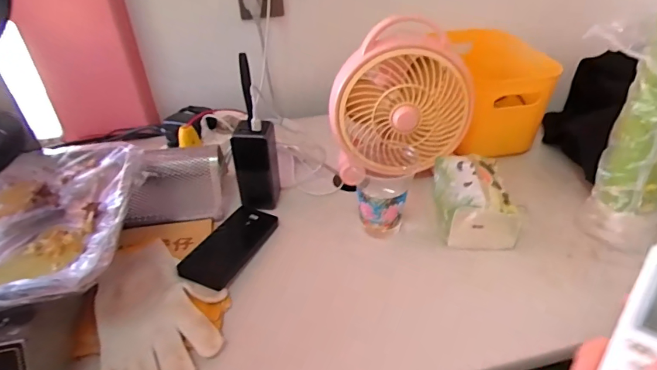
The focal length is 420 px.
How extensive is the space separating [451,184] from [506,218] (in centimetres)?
9.4

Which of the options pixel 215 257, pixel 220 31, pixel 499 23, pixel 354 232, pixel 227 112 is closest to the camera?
pixel 215 257

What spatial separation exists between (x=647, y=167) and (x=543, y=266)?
0.17 meters

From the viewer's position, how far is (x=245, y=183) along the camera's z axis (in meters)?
0.62

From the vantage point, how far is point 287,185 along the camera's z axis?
2.267 feet

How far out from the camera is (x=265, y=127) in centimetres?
58.1

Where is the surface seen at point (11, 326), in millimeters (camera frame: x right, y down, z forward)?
(-285, 127, 380)

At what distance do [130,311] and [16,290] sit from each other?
0.14m

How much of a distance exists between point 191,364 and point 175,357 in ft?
0.06

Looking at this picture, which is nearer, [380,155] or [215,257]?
[215,257]

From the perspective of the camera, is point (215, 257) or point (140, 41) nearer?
point (215, 257)

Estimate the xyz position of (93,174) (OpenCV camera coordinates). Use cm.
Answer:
(-29.2, -1.3, 52.6)

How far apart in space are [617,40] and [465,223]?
261 millimetres

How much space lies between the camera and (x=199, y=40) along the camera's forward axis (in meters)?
1.02

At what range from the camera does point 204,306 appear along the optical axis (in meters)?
0.49

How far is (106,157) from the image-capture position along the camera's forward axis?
1.857ft

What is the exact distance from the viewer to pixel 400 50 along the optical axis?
0.58 meters

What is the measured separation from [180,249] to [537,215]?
50.4 cm

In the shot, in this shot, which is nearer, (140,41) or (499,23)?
(140,41)

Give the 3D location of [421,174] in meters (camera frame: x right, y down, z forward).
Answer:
(0.150, -0.016, 0.682)

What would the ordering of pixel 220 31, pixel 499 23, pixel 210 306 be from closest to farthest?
1. pixel 210 306
2. pixel 220 31
3. pixel 499 23

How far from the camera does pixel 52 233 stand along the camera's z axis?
0.45m

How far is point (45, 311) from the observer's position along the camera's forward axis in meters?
0.41
